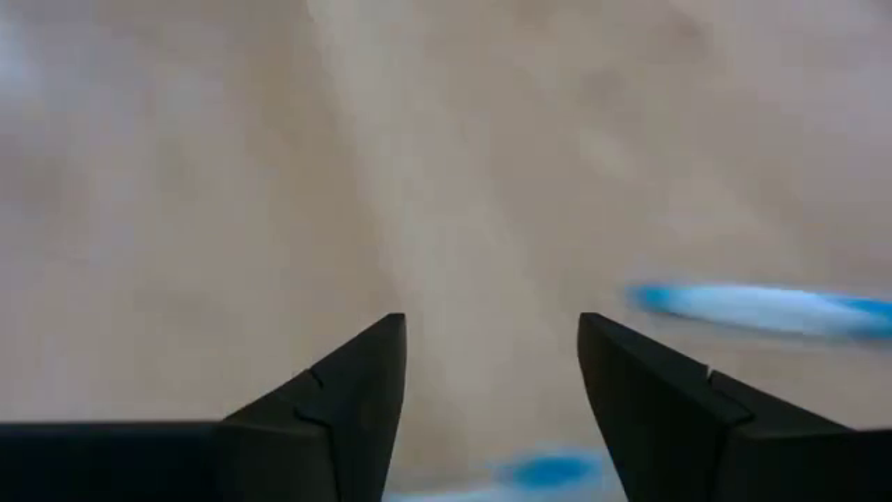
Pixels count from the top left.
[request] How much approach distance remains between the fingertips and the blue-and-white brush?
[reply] 38 mm.
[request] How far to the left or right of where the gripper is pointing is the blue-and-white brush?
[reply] Right: 96 mm.
